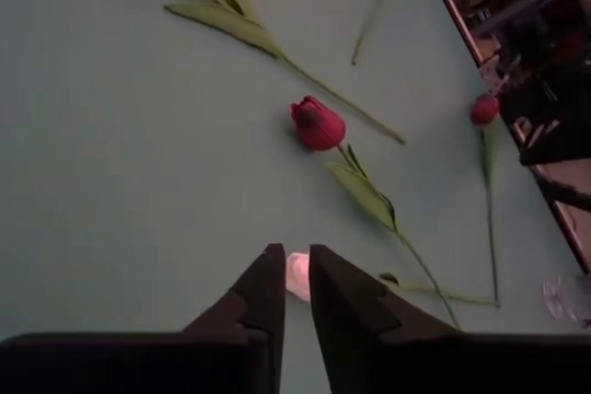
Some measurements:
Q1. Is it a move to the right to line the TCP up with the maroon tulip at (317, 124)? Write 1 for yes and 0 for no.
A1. 1

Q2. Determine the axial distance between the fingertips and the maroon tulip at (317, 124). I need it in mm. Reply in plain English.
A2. Projected onto the approach axis, the distance from the fingertips to the maroon tulip at (317, 124) comes to 175 mm.

